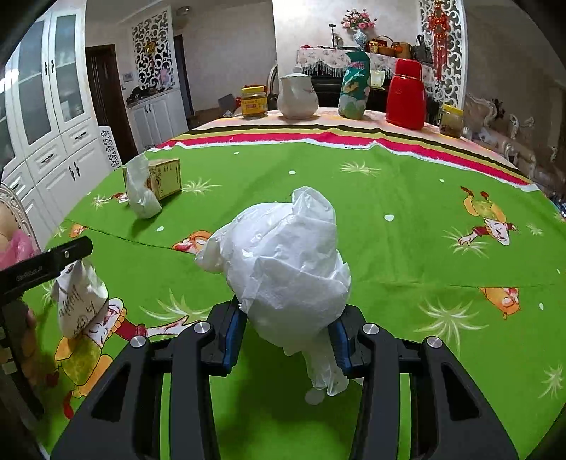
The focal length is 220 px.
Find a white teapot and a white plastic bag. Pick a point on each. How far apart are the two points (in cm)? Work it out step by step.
White teapot: pixel (297, 101), depth ≈ 54.2 cm
White plastic bag: pixel (278, 256), depth ≈ 8.5 cm
Offset across the image ≈ 39.0 cm
Depth offset = 54.2 - 8.5 = 45.7 cm
Distance = sqrt(offset across the image^2 + depth offset^2) = sqrt(39.0^2 + 45.7^2) = 60.1 cm
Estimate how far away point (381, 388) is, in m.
0.047
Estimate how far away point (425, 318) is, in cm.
13.5
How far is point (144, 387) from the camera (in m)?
0.046
